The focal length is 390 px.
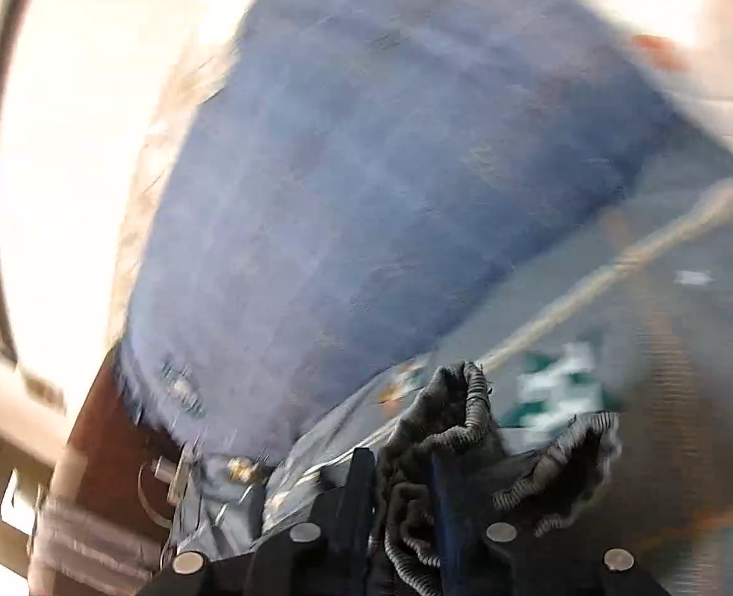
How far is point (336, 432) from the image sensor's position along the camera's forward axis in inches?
22.32

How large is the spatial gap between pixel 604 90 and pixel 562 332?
24.8 centimetres

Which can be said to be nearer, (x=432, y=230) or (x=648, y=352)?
(x=648, y=352)

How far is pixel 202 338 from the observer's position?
658 mm

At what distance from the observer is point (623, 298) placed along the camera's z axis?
0.799 feet

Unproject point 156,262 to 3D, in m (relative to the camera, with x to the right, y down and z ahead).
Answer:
(-0.373, -0.076, 0.620)

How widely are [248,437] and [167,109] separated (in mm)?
706

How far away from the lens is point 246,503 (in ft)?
2.349

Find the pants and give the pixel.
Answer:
(453, 417)

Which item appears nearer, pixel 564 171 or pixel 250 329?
pixel 564 171

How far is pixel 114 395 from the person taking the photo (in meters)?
0.948

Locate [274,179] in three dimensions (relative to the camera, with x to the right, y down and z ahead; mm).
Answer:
(-117, -152, 467)

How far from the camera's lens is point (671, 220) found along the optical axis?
234 millimetres

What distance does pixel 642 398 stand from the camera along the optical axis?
0.190m

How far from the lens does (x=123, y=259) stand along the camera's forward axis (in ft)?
2.995

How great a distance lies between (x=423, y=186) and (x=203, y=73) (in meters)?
0.496

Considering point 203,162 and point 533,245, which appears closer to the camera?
point 533,245

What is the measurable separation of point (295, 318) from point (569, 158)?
1.350ft
